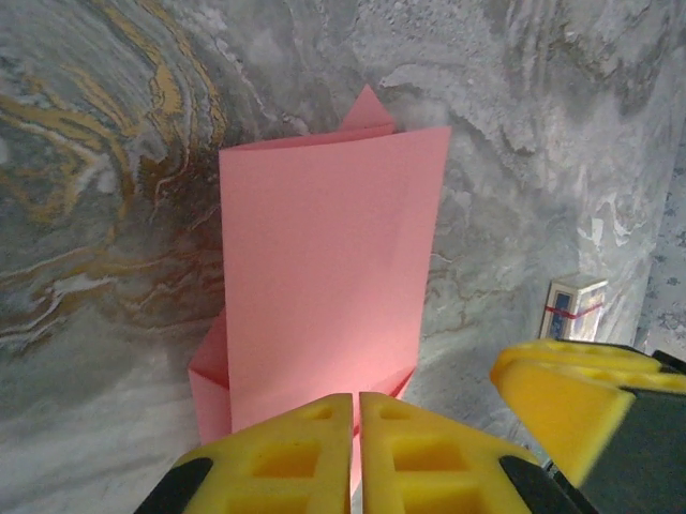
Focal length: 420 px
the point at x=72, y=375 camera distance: 0.090 meters
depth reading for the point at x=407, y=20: 0.134 meters
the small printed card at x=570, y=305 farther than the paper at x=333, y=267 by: 0.145 meters
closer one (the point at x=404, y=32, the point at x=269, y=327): The point at x=269, y=327
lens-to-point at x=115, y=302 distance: 0.092 meters
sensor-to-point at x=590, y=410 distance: 0.131 meters
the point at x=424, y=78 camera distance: 0.146 meters
